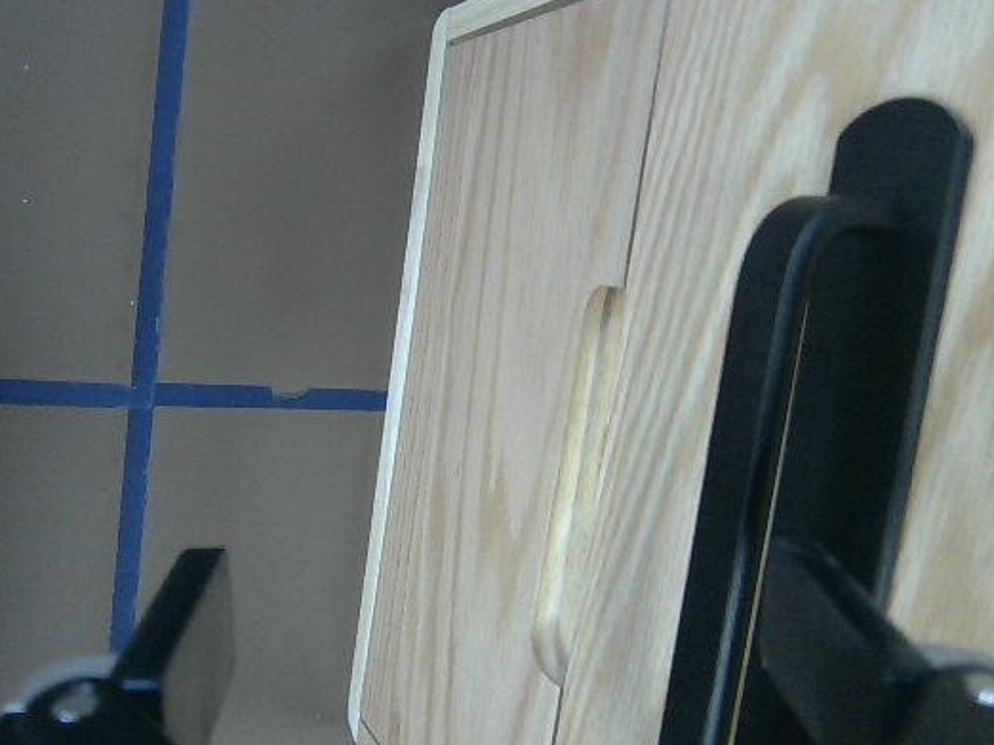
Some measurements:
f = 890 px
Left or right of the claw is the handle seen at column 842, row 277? right
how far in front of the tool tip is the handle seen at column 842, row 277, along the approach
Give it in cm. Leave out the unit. 3
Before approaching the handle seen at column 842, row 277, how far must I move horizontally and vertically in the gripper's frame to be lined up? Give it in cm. right by 7; up by 5
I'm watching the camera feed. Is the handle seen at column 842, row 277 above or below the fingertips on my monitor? above
